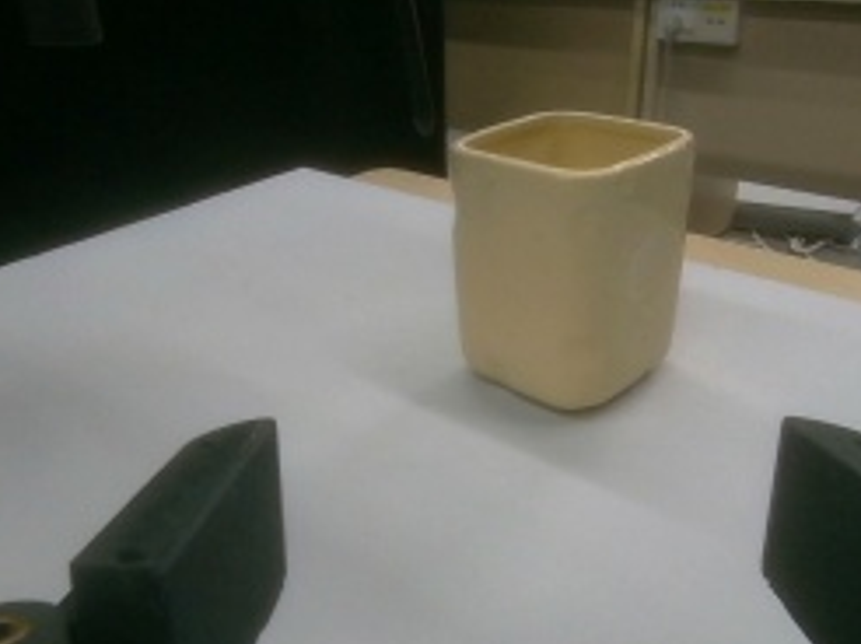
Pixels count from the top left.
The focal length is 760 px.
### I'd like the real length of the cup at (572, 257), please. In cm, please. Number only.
14.0

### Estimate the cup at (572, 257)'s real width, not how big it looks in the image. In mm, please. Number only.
97

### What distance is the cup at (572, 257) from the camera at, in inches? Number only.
11.6

